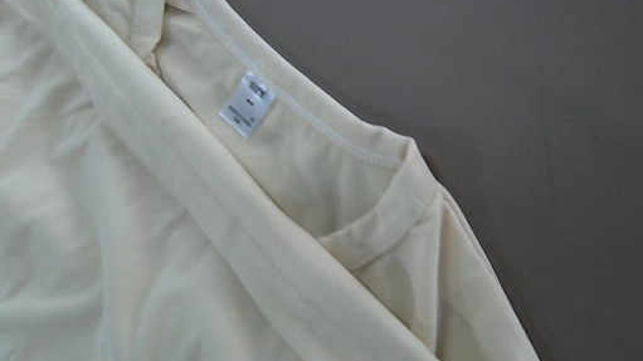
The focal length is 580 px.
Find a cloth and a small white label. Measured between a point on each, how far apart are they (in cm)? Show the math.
Cloth: pixel (206, 284), depth ≈ 27.2 cm
Small white label: pixel (251, 101), depth ≈ 27.1 cm
Difference in the image plane ≈ 8.8 cm
Depth difference = 27.2 − 27.1 = 0.1 cm
Straight-line distance = √(difference in the image plane² + depth difference²) = √(8.8² + 0.1²) = 8.8 cm
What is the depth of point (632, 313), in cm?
21.2
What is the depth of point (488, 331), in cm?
22.6
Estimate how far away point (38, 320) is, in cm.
30.5
